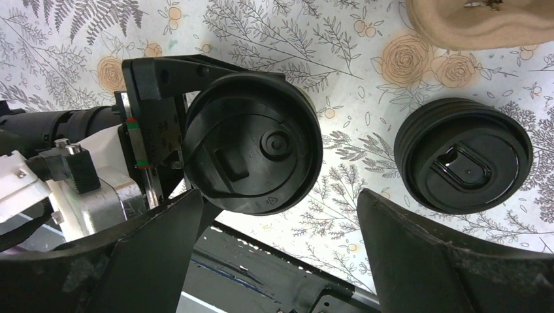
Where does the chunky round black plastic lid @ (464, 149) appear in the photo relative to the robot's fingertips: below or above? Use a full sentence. In the photo, the chunky round black plastic lid @ (464, 149) is above the robot's fingertips.
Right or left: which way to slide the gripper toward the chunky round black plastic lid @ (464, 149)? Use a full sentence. The chunky round black plastic lid @ (464, 149) lies to the gripper's right.
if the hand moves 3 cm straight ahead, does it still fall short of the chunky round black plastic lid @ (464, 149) Yes.
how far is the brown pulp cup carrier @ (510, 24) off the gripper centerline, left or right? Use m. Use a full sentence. The left-right offset of the brown pulp cup carrier @ (510, 24) with respect to the end effector is 0.134 m right.
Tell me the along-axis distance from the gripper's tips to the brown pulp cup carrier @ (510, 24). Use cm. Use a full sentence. In the gripper's forward direction, the gap from the tips to the brown pulp cup carrier @ (510, 24) measures 8.2 cm.
